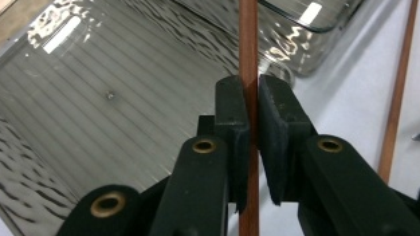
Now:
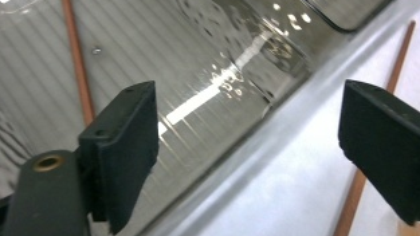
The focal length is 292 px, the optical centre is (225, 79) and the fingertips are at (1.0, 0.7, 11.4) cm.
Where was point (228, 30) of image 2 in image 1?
[217, 50]
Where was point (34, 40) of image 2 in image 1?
[58, 99]
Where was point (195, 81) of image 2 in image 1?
[202, 103]
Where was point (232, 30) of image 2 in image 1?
[220, 49]
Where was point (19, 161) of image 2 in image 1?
[62, 211]
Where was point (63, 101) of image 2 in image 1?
[91, 147]
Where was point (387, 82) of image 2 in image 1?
[398, 59]
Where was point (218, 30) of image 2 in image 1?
[210, 52]
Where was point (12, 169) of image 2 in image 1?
[55, 222]
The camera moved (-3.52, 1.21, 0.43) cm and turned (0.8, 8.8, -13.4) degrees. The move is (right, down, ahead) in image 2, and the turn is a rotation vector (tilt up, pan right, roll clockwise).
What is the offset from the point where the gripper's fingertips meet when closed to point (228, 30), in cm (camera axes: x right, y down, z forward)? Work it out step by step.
Same point in image 1: (217, 50)
Lens distortion: small
Corrected for the turn = (217, 50) rotated by (-0.8, -8.8, 13.4) degrees = (179, 47)
Disparity in x = 179 − 228 = -49 px
Pixels from centre = 179 − 225 = -46 px
Depth = (focal length × move right − pixels from centre × move ahead) ÷ disparity = (292 × (-3.52) − (-46) × 0.43) ÷ (-49) = (-1027.84 − (-19.78)) ÷ (-49) = -1008.06 ÷ (-49) = 20.6 cm
Right of the camera = (x − centre x) × depth ÷ focal length = (228 − 225) × 20.6 ÷ 292 = 0.2 cm
Down from the camera = (y − centre y) × depth ÷ focal length = (30 − 79) × 20.6 ÷ 292 = -3.5 cm
From the fingertips = (right, down, depth) − fingertips = (0.2, -3.5, 20.6) − (1.0, 0.7, 11.4) = (-0.8, -4.2, 9.2) cm
Would the fingertips close on that exact spot? no
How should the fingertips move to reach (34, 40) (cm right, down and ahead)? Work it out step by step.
Same point in image 1: (58, 99)
Lens distortion: small
Corrected for the turn = (58, 99) rotated by (-0.8, -8.8, 13.4) degrees = (-8, 56)
Disparity in x = -8 − 34 = -42 px
Pixels from centre = -8 − 225 = -233 px
Depth = (focal length × move right − pixels from centre × move ahead) ÷ disparity = (292 × (-3.52) − (-233) × 0.43) ÷ (-42) = (-1027.84 − (-100.19)) ÷ (-42) = -927.65 ÷ (-42) = 22.1 cm
Right of the camera ≈ -14.6 cm
Down from the camera ≈ -3.0 cm
From the fingertips = (right, down, depth) − fingertips = (-14.6, -3.0, 22.1) − (1.0, 0.7, 11.4) = (-15.6, -3.7, 10.7) cm
Would the fingertips close on that exact spot? no
